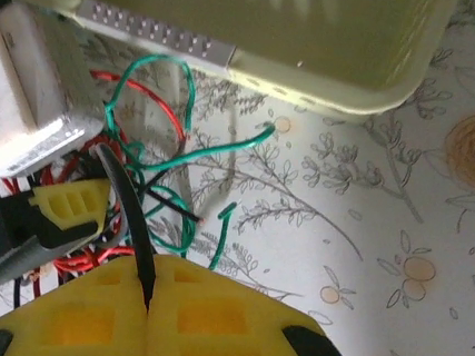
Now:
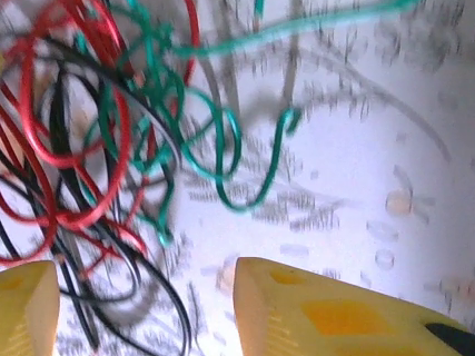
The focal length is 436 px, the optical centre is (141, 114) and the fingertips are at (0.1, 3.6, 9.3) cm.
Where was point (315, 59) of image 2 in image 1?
[262, 183]
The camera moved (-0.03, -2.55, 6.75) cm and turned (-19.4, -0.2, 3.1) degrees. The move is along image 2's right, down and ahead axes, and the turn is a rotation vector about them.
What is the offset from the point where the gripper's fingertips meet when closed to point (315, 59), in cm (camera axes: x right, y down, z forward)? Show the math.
In image 1: (262, 183)
Lens distortion: small
Without the rotation = (262, 183) rotated by (19.4, 0.2, -3.1) degrees = (264, 27)
Parallax in x = 264 − 315 = -51 px
Pixels from centre = 264 − 141 = 123 px
Depth = (focal length × move right − pixels from centre × move ahead) / parallax = (436 × (-0.03) − 123 × 6.75) / (-51) = (-13.08 − 830.25) / (-51) = -843.33 / (-51) = 16.5 cm
Right of the camera = (x − centre x) × depth / focal length = (315 − 141) × 16.5 / 436 = 6.6 cm
Down from the camera = (y − centre y) × depth / focal length = (59 − 114) × 16.5 / 436 = -2.1 cm
Offset = (right, down, depth) − fingertips = (6.6, -2.1, 16.5) − (0.1, 3.6, 9.3) = (6.5, -5.7, 7.2) cm
Between the fingers? no
